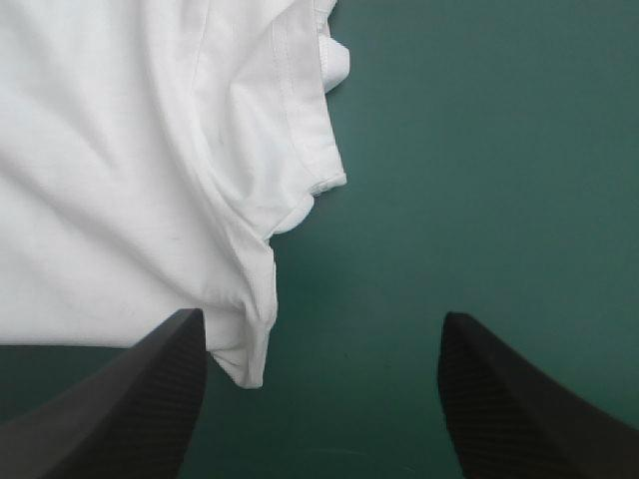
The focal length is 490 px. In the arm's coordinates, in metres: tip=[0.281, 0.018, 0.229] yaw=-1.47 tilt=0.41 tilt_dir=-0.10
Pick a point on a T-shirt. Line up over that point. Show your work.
T-shirt: at (167, 140)
Spot straight below the gripper: (295, 286)
Offset right in the image ≈ -0.069 m
Offset up in the image ≈ 0.076 m
Image right, in the arm's axes = (cos(yaw), sin(yaw)) = (cos(-1.47), sin(-1.47)) = (0.101, -0.995)
Image up, in the arm's axes = (-sin(yaw), cos(yaw)) = (0.995, 0.101)
Move = offset right · image right + offset up · image up = -0.069 · (0.101, -0.995) + 0.076 · (0.995, 0.101) = (0.069, 0.076) m
New position = tip + move = (0.281, 0.018) + (0.069, 0.076) = (0.350, 0.094) m
Length of the move = √(0.069² + 0.076²) = 0.103 m
Lined up before the move (within 0.02 m)? 0.103 ≥ 0.02, so no
